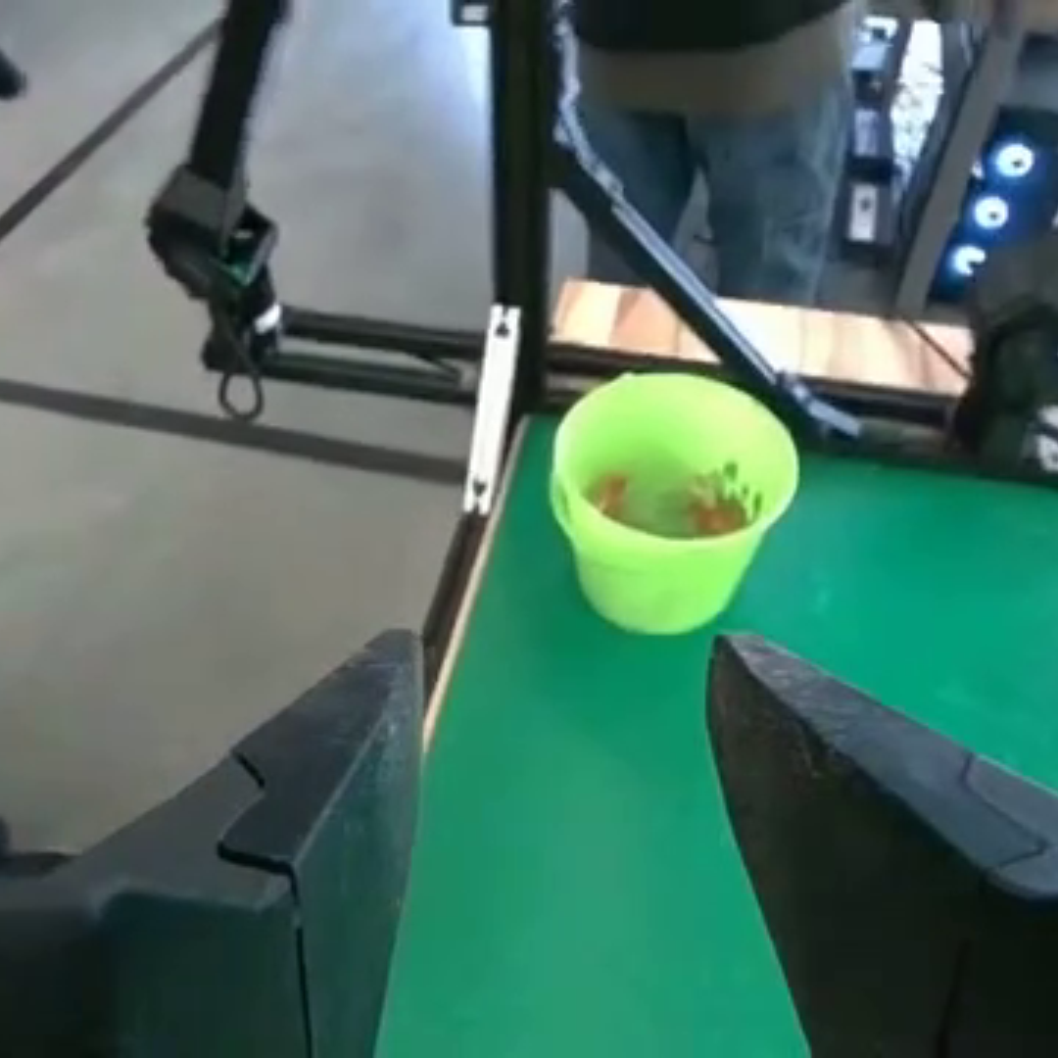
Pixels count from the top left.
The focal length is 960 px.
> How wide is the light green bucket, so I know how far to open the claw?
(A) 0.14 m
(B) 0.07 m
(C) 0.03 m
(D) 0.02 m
(A) 0.14 m
